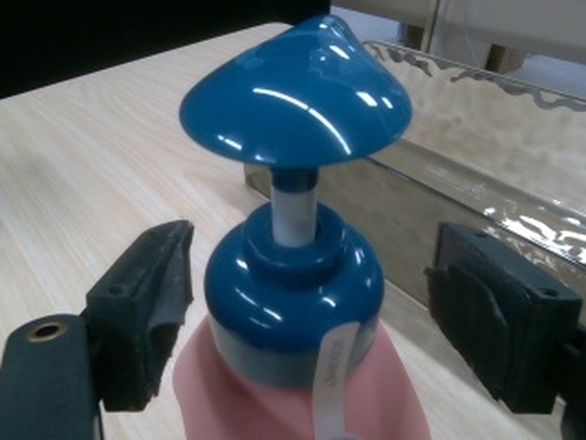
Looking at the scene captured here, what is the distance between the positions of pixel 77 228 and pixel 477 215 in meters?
0.26

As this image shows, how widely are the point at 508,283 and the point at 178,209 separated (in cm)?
25.8

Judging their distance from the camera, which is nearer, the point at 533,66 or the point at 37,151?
the point at 37,151

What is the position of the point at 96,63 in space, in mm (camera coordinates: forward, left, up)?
(998, 508, 404)

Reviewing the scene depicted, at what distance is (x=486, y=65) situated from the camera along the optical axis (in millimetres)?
2136

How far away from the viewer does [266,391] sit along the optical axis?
84 millimetres

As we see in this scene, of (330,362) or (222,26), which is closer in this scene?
(330,362)

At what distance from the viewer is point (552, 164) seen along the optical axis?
29.2 centimetres

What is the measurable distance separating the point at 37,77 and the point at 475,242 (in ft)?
3.58

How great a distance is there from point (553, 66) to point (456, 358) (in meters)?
2.59

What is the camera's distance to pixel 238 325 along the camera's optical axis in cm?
7.8

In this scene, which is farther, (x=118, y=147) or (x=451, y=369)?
(x=118, y=147)

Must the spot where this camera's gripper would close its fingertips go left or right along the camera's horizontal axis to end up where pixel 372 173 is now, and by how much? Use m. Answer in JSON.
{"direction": "right", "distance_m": 0.037}

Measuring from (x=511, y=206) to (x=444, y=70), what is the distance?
0.12 metres

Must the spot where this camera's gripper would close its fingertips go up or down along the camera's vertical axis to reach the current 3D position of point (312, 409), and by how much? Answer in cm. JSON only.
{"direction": "down", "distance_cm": 3.3}

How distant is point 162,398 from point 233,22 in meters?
1.32

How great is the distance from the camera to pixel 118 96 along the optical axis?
45.1 centimetres

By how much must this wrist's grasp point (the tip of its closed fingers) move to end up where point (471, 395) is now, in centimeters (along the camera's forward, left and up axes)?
(8.0, -8.1, -7.7)

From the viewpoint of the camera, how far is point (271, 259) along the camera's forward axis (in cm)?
7.3

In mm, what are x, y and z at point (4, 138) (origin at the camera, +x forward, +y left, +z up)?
(382, 289, 82)

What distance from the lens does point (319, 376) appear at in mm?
79

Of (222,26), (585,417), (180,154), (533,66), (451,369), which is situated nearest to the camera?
(585,417)

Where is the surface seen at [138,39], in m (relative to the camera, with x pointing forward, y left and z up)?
(1.057, 0.421, 0.490)

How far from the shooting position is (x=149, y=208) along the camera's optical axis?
29.9 cm

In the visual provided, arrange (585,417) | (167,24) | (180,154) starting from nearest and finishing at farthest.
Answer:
(585,417)
(180,154)
(167,24)

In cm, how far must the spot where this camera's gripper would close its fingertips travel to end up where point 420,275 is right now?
12.6

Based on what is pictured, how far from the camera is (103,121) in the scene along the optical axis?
15.97 inches
